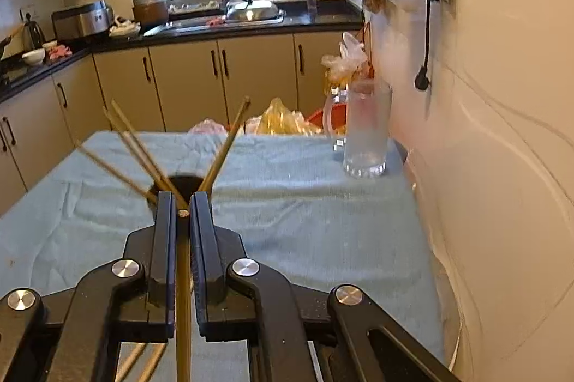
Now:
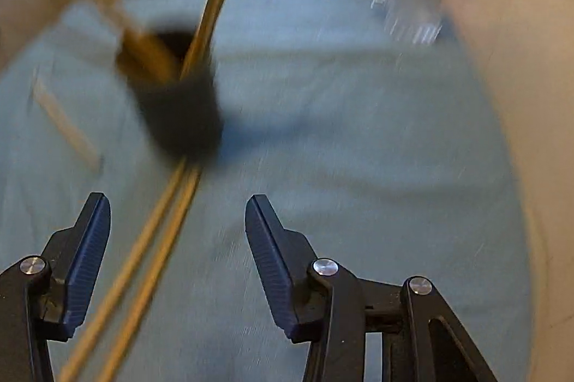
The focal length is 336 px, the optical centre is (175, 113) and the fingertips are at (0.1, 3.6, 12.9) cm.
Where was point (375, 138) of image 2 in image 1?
[323, 250]
